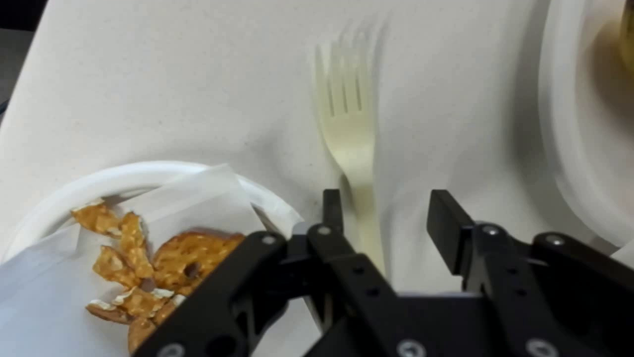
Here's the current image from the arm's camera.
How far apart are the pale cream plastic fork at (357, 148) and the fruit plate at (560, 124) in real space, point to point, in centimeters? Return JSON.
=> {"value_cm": 8.7}
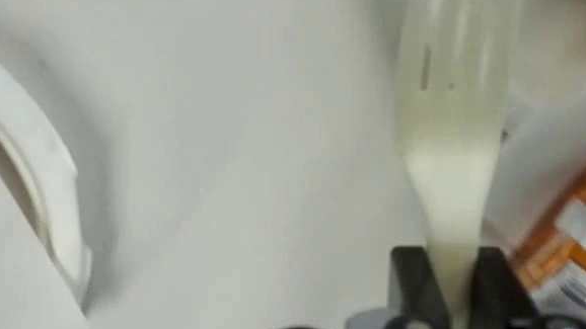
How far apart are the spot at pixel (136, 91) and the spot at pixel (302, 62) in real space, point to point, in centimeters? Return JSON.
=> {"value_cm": 5.4}
